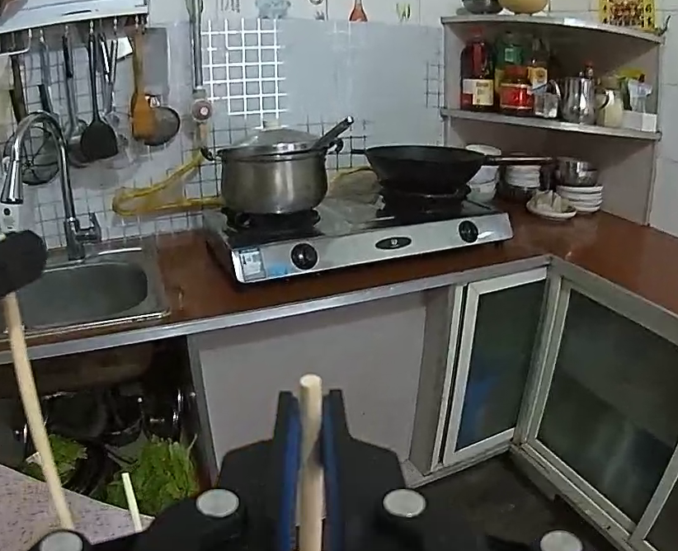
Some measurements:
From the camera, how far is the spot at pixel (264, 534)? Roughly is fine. It's roughly 0.07 m from the lens.
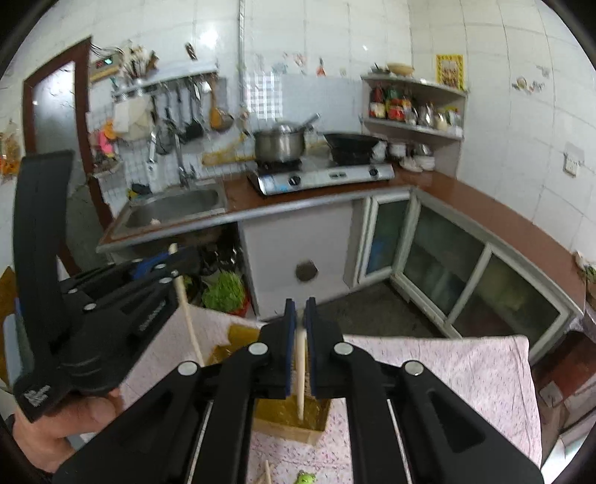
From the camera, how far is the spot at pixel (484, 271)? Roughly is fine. It's roughly 0.79 m from the lens.
